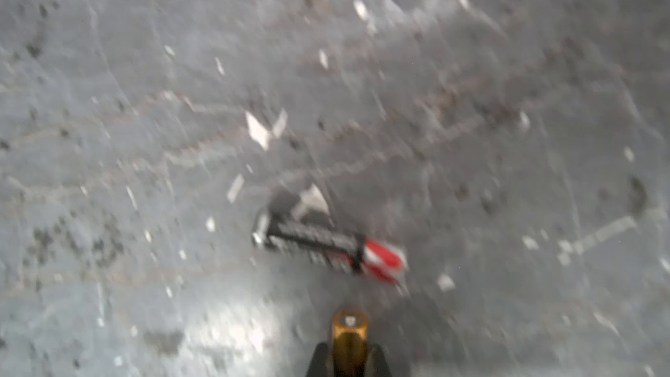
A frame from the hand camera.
Let me know the depth of the red-ended battery.
0.089m
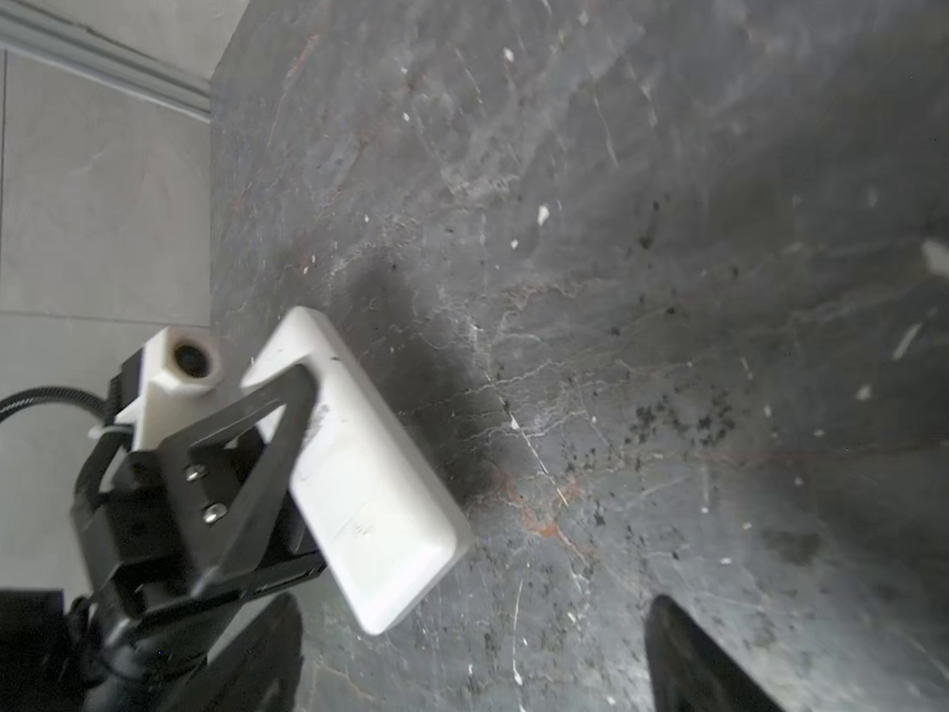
Let me know the depth of the glossy white plastic cover at (386, 520).
0.159m
